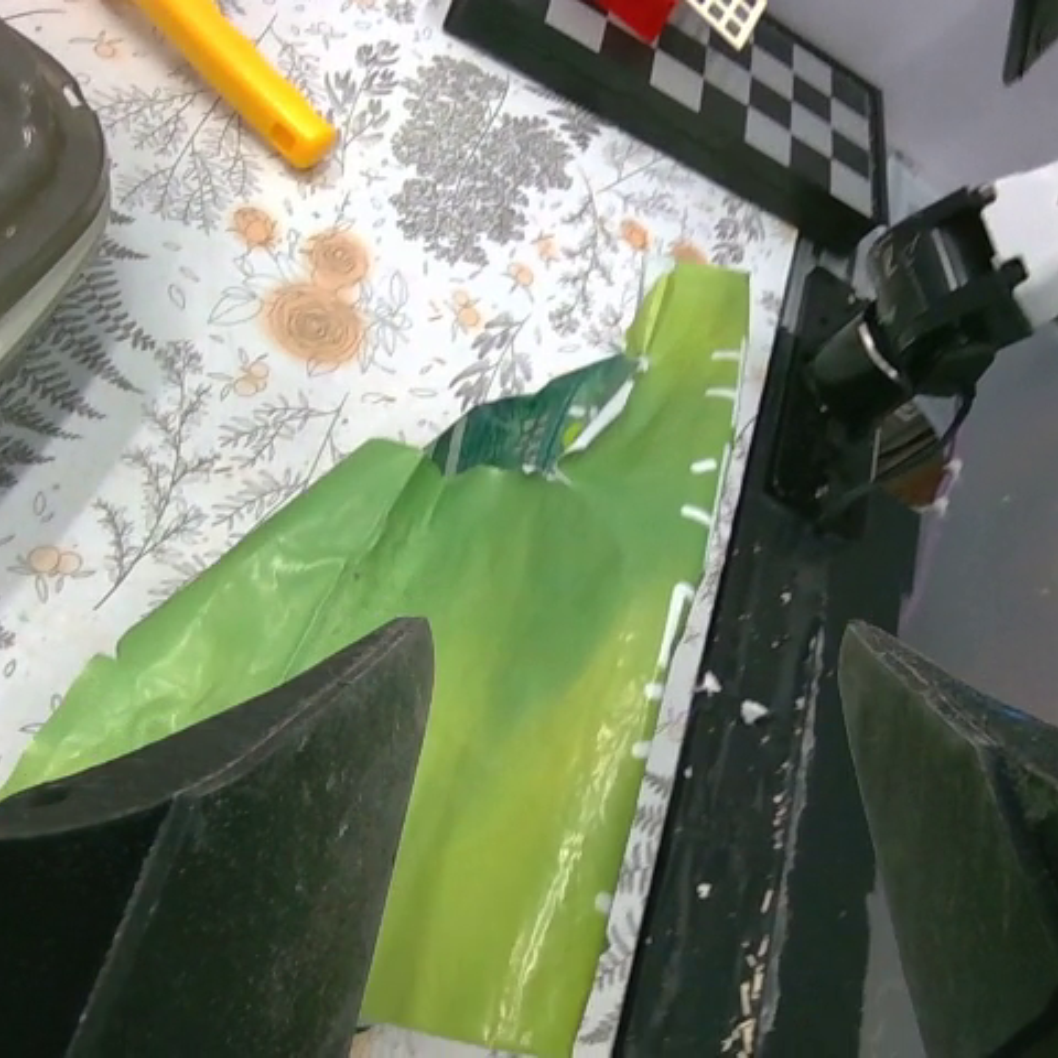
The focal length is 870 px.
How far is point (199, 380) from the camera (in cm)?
36.3
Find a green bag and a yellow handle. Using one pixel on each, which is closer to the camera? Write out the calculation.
Green bag: at (541, 574), depth ≈ 19.8 cm
Yellow handle: at (296, 115), depth ≈ 40.9 cm
Compare the depths: 19.8 < 40.9
Closer to the camera: green bag
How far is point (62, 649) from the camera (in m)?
0.303
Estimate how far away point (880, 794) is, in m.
0.123
